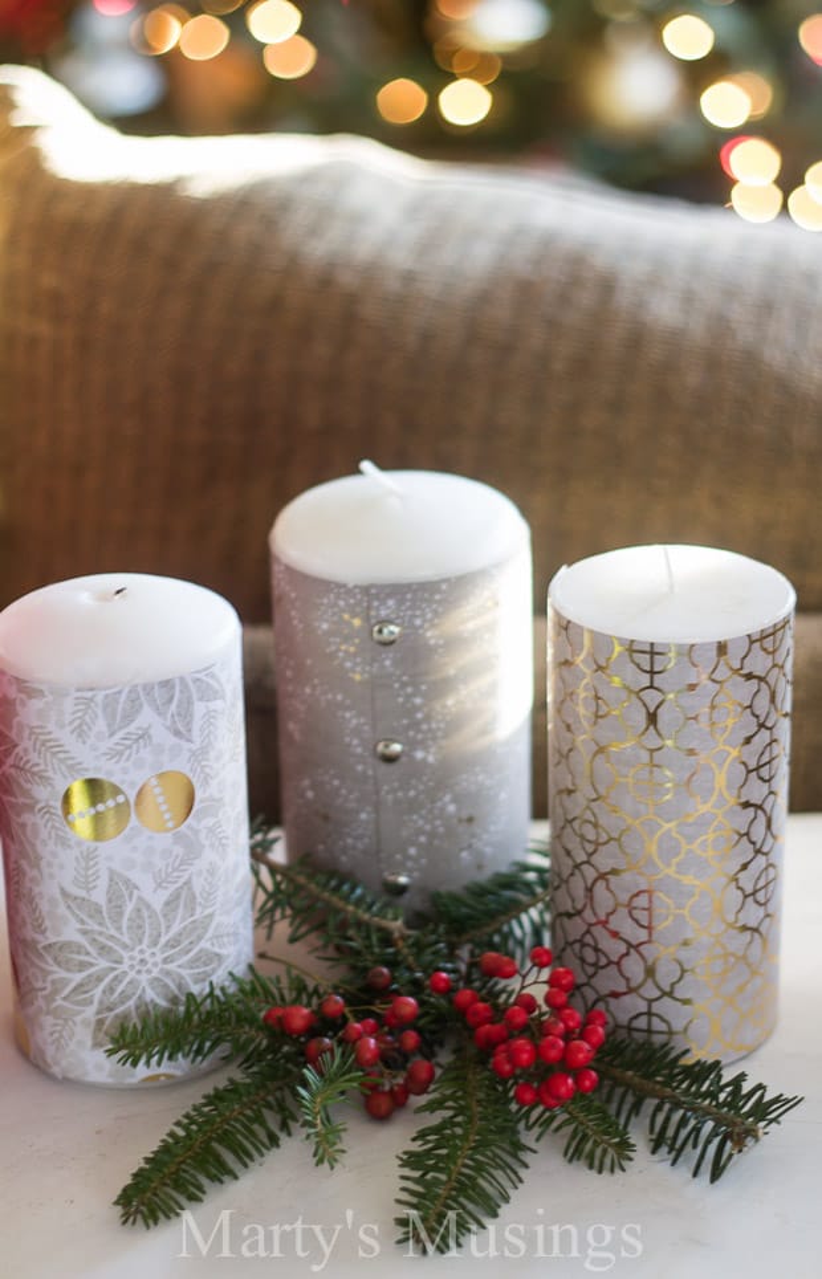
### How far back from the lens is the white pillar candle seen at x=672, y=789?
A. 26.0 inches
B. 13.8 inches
A. 26.0 inches

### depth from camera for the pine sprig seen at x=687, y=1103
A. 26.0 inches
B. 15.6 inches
A. 26.0 inches

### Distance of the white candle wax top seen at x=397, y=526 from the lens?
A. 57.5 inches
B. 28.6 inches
B. 28.6 inches

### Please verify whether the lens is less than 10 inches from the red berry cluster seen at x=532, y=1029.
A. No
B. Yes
A. No

